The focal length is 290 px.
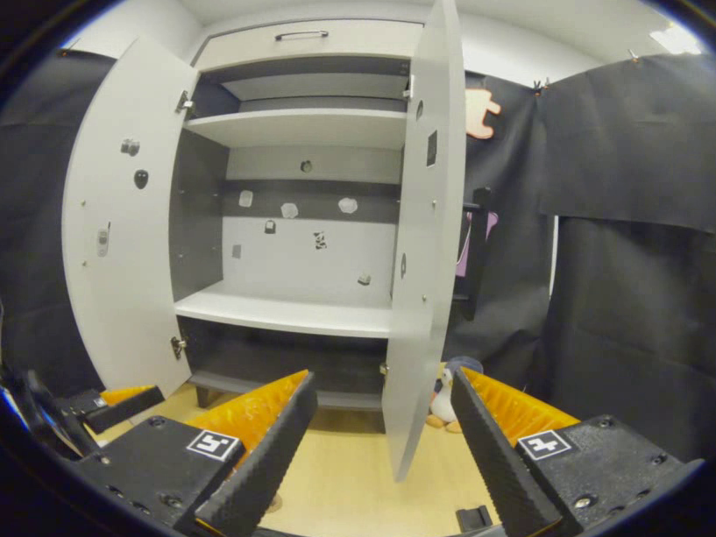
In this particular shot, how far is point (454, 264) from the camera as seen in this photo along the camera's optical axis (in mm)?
220

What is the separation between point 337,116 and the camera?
1.496ft

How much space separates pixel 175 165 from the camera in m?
0.45

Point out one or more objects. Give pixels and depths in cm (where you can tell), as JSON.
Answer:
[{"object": "small black block", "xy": [471, 519]}, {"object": "cabinet shelves", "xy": [286, 311], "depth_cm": 59.7}, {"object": "plush toy", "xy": [444, 404]}]

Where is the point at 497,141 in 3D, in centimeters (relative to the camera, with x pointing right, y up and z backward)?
(54.1, 57.2, -91.1)

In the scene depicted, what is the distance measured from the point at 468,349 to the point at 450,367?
0.54m

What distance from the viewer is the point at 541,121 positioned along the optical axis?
858mm

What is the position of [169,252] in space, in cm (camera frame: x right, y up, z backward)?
(-39.1, 3.5, -48.9)

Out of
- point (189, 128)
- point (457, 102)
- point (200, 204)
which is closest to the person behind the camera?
point (457, 102)

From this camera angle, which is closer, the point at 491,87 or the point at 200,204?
the point at 200,204

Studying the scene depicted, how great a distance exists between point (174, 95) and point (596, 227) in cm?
120.5

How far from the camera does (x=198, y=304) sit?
565mm

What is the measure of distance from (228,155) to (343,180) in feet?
1.13

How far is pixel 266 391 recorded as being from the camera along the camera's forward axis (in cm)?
12.3

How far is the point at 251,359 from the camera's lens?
70.8cm

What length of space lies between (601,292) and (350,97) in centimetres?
104.2

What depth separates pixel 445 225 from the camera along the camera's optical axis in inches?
8.43

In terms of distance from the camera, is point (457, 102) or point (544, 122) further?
point (544, 122)
